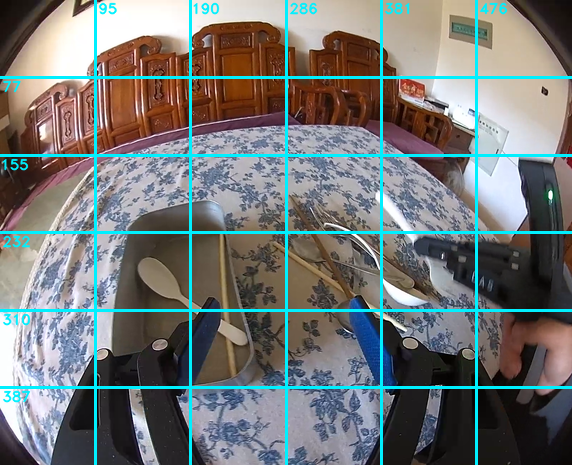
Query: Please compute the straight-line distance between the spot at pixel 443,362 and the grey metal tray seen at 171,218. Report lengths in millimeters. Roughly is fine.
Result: My estimate is 302 millimeters.
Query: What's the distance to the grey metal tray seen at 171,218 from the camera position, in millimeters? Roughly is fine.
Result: It's about 260 millimeters away.
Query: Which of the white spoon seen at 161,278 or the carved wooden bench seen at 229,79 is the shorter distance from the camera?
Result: It's the white spoon.
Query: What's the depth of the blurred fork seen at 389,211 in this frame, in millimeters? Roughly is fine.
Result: The camera is 224 millimeters from the blurred fork seen at 389,211.
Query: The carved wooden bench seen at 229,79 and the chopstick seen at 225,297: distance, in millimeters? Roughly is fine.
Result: Roughly 1278 millimeters.
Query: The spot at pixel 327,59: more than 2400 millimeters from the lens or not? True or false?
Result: false
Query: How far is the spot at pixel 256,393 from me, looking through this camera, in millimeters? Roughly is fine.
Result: Its depth is about 162 millimeters.
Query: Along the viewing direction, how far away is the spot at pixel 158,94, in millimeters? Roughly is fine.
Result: The spot at pixel 158,94 sits about 891 millimeters away.
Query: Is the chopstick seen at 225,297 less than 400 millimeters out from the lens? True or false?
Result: true
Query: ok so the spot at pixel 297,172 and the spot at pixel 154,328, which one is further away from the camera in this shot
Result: The spot at pixel 297,172, by depth.
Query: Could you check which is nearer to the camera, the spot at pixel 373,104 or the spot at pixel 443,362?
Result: The spot at pixel 443,362 is nearer the lens.
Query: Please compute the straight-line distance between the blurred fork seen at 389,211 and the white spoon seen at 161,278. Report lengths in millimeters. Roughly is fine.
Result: The distance is about 270 millimeters.
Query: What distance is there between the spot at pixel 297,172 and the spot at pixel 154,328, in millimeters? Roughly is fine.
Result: Just about 363 millimeters.
